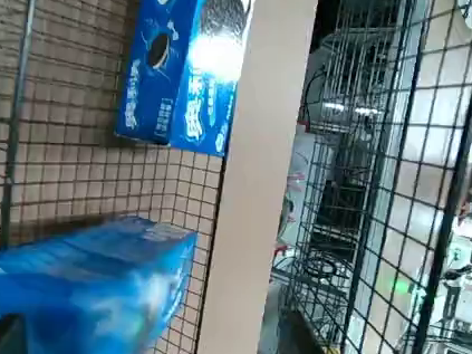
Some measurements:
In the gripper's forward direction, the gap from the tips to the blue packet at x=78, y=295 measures 1.5 cm.
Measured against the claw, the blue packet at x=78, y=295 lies left.
